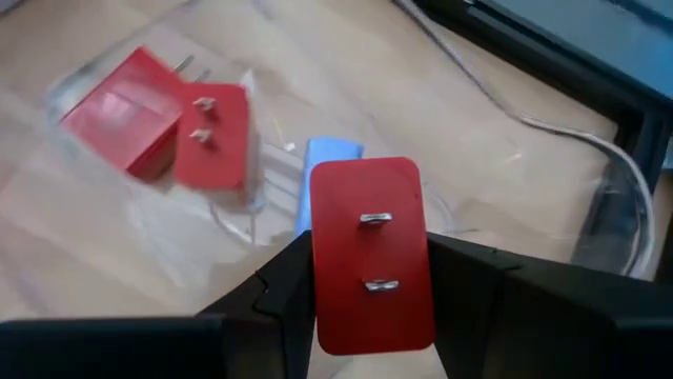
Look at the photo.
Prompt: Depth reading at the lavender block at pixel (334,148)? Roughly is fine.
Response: 162 mm

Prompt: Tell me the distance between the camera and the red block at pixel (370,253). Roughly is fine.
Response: 83 mm

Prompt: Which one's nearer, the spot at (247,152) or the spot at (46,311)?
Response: The spot at (247,152)

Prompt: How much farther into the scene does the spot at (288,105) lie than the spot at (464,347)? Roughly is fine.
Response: 140 mm

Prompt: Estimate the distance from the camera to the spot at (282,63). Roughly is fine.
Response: 217 mm

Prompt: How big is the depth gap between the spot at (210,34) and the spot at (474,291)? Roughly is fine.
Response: 148 mm

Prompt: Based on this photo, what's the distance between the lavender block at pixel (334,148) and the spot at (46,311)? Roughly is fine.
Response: 170 mm

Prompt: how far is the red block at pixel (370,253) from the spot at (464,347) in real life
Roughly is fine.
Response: 28 mm

